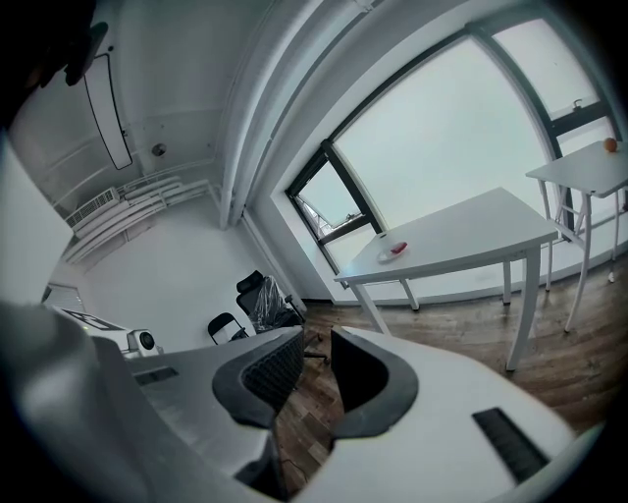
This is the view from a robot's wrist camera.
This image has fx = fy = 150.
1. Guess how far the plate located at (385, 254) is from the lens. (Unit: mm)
691 millimetres.
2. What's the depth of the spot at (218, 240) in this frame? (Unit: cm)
230.1 centimetres.
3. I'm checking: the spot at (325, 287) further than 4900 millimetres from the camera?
No.
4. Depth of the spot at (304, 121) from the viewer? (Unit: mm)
1047 millimetres.
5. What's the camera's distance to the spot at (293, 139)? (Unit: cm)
121.3 centimetres.
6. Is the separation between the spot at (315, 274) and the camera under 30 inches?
No.
